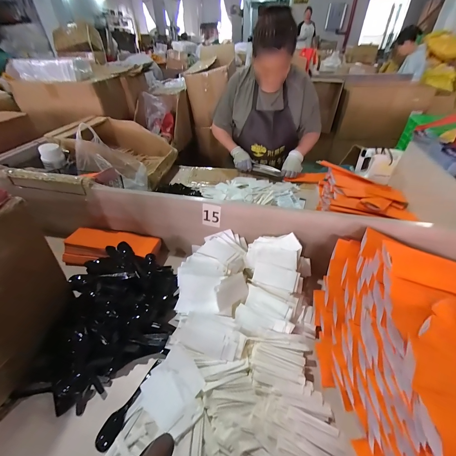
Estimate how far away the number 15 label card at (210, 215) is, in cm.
62.2
